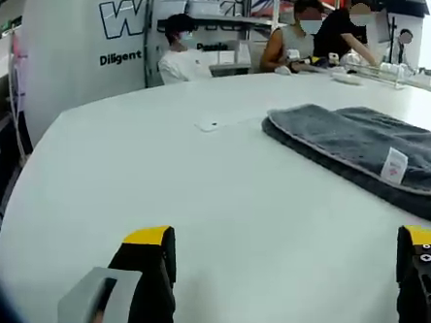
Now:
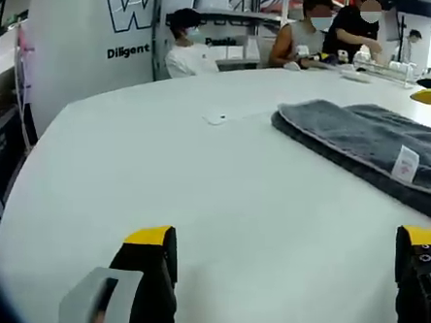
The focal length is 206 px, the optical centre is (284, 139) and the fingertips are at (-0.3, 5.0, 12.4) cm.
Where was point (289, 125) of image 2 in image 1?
[279, 131]
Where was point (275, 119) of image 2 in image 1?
[265, 125]
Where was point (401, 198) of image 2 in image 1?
[389, 199]
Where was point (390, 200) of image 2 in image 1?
[379, 201]
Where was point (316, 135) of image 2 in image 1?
[306, 140]
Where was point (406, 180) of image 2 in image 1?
[394, 182]
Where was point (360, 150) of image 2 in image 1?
[348, 154]
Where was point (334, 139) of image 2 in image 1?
[323, 143]
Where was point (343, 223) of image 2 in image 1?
[332, 225]
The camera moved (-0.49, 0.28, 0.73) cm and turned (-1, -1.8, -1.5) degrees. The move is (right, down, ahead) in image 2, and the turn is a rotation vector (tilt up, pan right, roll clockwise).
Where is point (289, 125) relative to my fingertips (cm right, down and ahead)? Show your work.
In image 1: (279, 131)
Lens distortion: small
With the camera's turn undone = (279, 131) rotated by (1, 1.8, 1.5) degrees = (286, 127)
Parallax in x = 286 - 289 = -3 px, too small to triangulate
Depth by eye ≈ 35.1 cm
Right of the camera = (x - centre x) · depth / focal length = (289 - 284) · 35.1 / 206 = 0.9 cm
Down from the camera = (y - centre y) · depth / focal length = (125 - 139) · 35.1 / 206 = -2.4 cm
Offset = (right, down, depth) - fingertips = (0.9, -2.4, 35.1) - (-0.3, 5.0, 12.4) = (1.2, -7.4, 22.7) cm
Between the fingers? no
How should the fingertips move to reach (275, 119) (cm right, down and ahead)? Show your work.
In image 1: (265, 125)
Lens distortion: small
With the camera's turn undone = (265, 125) rotated by (1, 1.8, 1.5) degrees = (272, 121)
Parallax in x = 272 - 275 = -3 px, too small to triangulate
Depth by eye ≈ 37.8 cm
Right of the camera ≈ -1.8 cm
Down from the camera ≈ -3.6 cm
Offset = (right, down, depth) - fingertips = (-1.8, -3.6, 37.8) - (-0.3, 5.0, 12.4) = (-1.5, -8.6, 25.4) cm
Between the fingers? no
